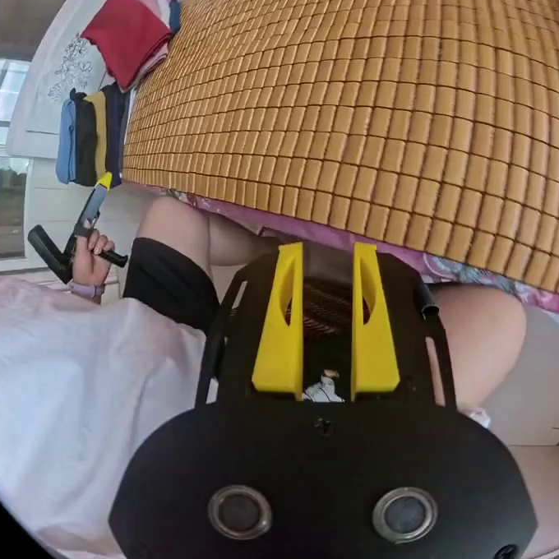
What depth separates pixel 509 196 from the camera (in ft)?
0.615

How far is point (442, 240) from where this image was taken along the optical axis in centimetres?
25.8

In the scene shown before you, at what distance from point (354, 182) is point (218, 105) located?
1.332ft

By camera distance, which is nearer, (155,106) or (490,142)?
(490,142)

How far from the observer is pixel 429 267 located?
29.8 cm

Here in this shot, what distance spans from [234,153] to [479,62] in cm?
49.0

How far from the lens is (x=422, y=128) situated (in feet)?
0.768

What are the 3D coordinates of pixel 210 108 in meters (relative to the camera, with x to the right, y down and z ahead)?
(-0.192, -0.412, 0.467)

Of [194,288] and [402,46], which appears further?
[194,288]

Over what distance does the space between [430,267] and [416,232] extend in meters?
0.065

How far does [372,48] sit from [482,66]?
0.618 feet

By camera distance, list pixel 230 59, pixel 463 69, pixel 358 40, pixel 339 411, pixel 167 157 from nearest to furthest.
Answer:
pixel 339 411, pixel 463 69, pixel 358 40, pixel 230 59, pixel 167 157

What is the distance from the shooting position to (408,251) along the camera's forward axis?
29.9 cm

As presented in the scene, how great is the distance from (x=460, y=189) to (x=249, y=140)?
394mm

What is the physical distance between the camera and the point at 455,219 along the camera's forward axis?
24.0 centimetres

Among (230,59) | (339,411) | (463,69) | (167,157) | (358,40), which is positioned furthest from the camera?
(167,157)

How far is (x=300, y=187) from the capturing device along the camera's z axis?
36.8 cm

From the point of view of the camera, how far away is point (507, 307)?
0.239m

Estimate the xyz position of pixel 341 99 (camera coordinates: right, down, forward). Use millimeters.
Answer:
(91, -292, 291)

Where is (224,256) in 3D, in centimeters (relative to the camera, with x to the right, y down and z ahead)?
(-17.4, -6.8, 72.3)

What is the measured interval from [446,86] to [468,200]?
18.0cm

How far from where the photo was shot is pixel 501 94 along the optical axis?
14.8cm

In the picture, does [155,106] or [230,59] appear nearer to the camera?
[230,59]
